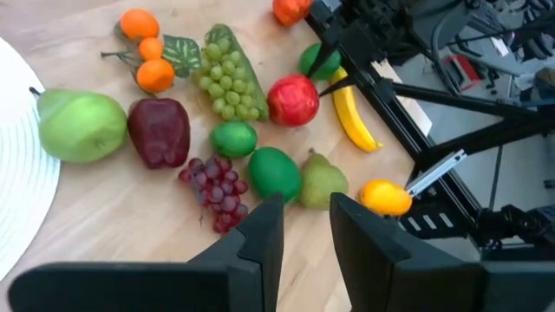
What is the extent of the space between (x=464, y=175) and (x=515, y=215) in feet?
7.490

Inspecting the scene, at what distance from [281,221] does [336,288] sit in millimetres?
397

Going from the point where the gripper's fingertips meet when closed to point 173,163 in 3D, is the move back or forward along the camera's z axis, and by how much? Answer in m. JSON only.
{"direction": "forward", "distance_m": 0.199}

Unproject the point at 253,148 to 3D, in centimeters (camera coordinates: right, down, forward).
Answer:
(-3.6, -1.4, 38.6)

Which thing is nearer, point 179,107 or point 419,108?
point 179,107

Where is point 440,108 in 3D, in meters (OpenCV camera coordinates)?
(1.568, -0.485, 2.710)

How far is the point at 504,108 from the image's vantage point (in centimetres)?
49.5

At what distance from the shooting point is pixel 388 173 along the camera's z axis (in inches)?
23.18

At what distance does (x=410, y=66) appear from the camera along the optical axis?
2604 millimetres

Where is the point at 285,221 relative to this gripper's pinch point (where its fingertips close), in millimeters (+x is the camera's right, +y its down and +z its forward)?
(-1, 74, 307)

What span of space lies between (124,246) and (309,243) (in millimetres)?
250

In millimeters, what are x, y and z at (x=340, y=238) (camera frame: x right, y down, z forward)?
(20, 26, 91)

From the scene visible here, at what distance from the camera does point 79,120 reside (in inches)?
9.95

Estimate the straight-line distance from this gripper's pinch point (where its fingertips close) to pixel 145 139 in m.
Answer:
0.243

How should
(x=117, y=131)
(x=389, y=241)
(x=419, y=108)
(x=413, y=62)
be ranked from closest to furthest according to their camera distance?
(x=389, y=241)
(x=117, y=131)
(x=419, y=108)
(x=413, y=62)

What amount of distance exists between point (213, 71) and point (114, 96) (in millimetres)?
125

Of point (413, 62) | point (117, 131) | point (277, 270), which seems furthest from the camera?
point (413, 62)

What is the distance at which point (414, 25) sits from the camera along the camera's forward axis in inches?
12.36

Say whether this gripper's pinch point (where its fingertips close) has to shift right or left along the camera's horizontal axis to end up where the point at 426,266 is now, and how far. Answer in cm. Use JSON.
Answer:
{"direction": "right", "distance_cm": 1.9}

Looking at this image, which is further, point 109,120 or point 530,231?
point 530,231

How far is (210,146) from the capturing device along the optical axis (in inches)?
15.23

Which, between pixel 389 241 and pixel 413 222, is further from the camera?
pixel 413 222

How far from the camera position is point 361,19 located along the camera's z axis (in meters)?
0.374

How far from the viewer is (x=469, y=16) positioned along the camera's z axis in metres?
0.312

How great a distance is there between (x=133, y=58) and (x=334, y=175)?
0.309 meters

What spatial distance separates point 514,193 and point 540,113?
331.2 cm

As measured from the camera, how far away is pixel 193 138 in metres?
0.378
